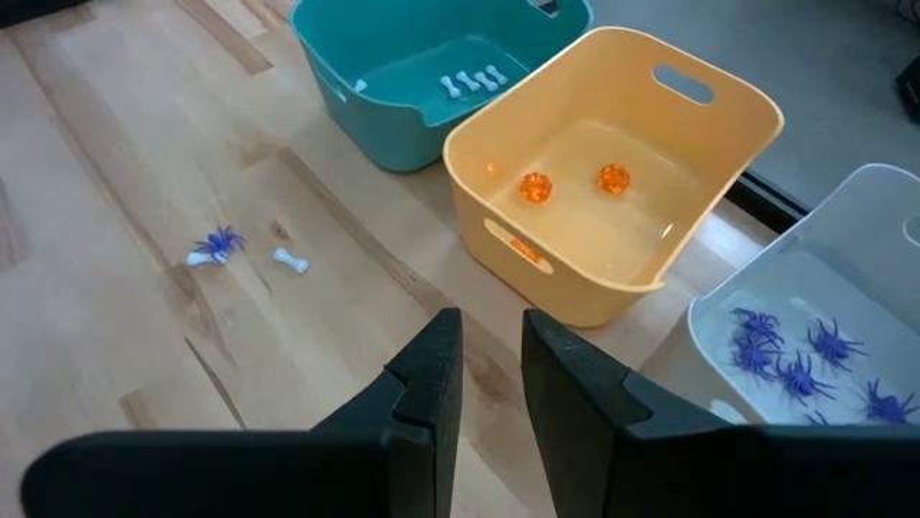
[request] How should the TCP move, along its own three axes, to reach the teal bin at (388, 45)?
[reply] 71 millimetres to the left, 85 millimetres up, 352 millimetres forward
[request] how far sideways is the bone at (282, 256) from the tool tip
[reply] 127 millimetres to the left
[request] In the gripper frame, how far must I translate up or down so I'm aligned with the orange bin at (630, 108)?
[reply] 36 millimetres up
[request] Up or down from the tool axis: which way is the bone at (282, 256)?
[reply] down
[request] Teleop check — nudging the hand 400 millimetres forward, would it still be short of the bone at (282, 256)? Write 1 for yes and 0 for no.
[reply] 0
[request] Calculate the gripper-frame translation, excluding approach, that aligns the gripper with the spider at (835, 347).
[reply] 227 millimetres to the right, 100 millimetres down
